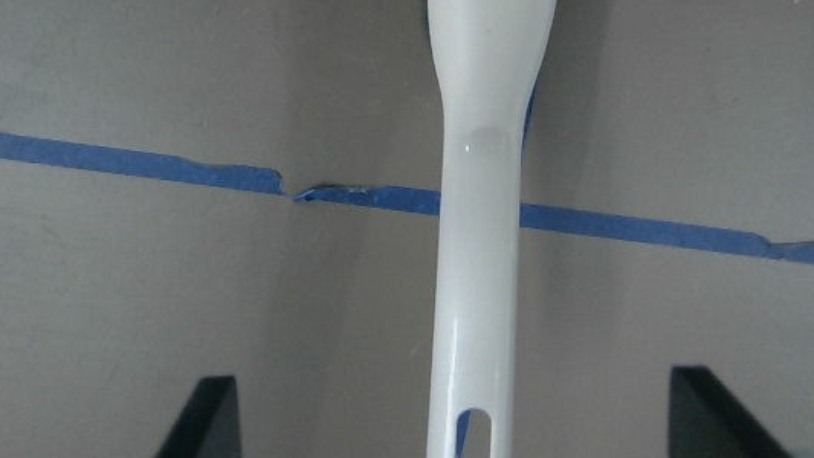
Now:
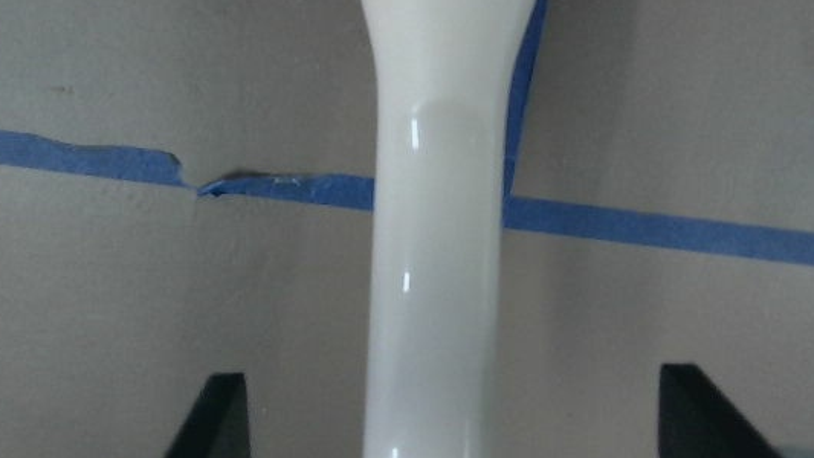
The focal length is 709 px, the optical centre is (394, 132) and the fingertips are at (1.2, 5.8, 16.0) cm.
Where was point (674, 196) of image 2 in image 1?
[628, 201]
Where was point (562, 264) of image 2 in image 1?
[551, 252]
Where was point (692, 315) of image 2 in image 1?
[643, 292]
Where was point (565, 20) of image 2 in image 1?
[552, 78]
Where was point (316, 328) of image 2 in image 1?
[372, 304]
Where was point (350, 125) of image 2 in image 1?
[404, 151]
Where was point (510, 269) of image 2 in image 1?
[515, 257]
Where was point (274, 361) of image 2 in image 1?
[339, 330]
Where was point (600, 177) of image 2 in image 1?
[576, 188]
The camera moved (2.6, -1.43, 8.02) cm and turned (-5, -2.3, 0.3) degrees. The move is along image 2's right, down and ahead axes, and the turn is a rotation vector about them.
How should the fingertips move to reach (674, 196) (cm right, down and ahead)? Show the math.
Match in image 1: (628, 201)
Lens distortion: small
With the camera's turn undone = (628, 201) rotated by (5, 2.3, -0.3) degrees = (659, 138)
Shift in y = 138 − 196 = -58 px
Pixels from centre = 138 − 132 = 6 px
Depth = (focal length × move down − pixels from centre × move ahead) ÷ shift = (709 × (-1.43) − 6 × 8.02) ÷ (-58) = (-1013.87 − 48.12) ÷ (-58) = -1061.99 ÷ (-58) = 18.3 cm
Right of the camera = (x − centre x) × depth ÷ focal length = (674 − 394) × 18.3 ÷ 709 = 7.2 cm
Down from the camera = (y − centre y) × depth ÷ focal length = (196 − 132) × 18.3 ÷ 709 = 1.7 cm
Offset = (right, down, depth) − fingertips = (7.2, 1.7, 18.3) − (1.2, 5.8, 16.0) = (6.0, -4.1, 2.3) cm
If I closed now, would that point be between the fingertips? no
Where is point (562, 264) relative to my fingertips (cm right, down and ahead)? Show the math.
Match in image 1: (551, 252)
Lens distortion: small
With the camera's turn undone = (551, 252) rotated by (5, 2.3, -0.3) degrees = (580, 189)
Shift in y = 189 − 264 = -75 px
Pixels from centre = 189 − 132 = 57 px
Depth = (focal length × move down − pixels from centre × move ahead) ÷ shift = (709 × (-1.43) − 57 × 8.02) ÷ (-75) = (-1013.87 − 457.14) ÷ (-75) = -1471.01 ÷ (-75) = 19.6 cm
Right of the camera = (x − centre x) × depth ÷ focal length = (562 − 394) × 19.6 ÷ 709 = 4.6 cm
Down from the camera = (y − centre y) × depth ÷ focal length = (264 − 132) × 19.6 ÷ 709 = 3.6 cm
Offset = (right, down, depth) − fingertips = (4.6, 3.6, 19.6) − (1.2, 5.8, 16.0) = (3.4, -2.2, 3.6) cm
If I closed now, would that point be between the fingertips? no
